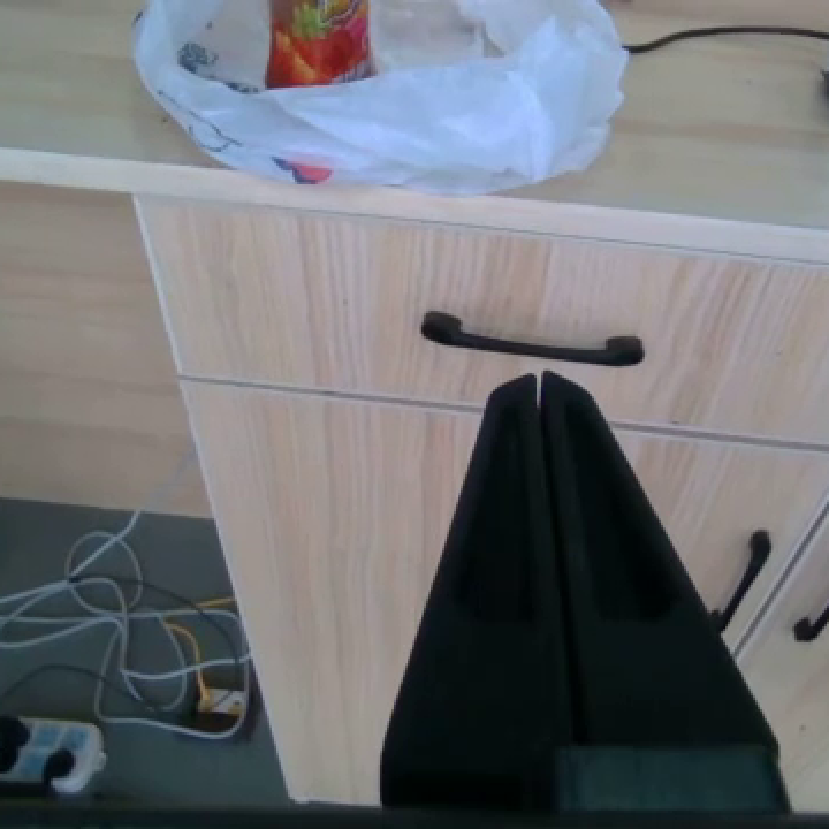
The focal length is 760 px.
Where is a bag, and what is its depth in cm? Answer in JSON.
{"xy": [440, 104], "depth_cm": 32.1}
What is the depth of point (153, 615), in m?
1.209
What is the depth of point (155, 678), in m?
1.145
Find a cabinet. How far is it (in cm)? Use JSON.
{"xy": [325, 530], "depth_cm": 58.4}
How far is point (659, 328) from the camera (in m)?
0.438
